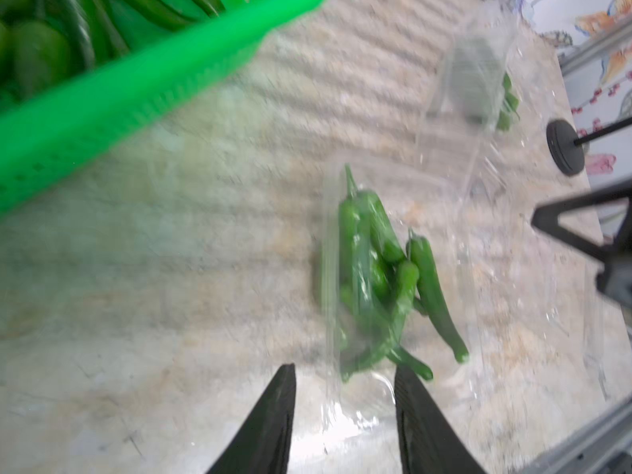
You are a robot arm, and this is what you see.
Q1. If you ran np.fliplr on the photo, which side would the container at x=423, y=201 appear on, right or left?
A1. left

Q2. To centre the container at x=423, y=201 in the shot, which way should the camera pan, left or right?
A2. right

